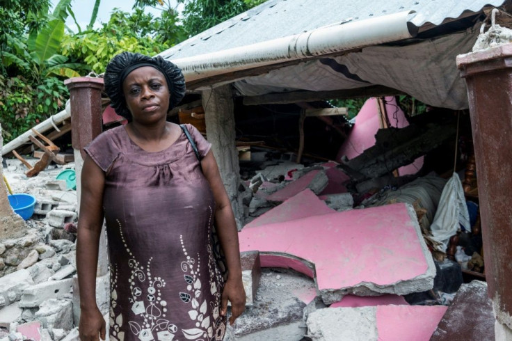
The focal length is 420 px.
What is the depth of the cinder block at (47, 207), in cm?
606.2
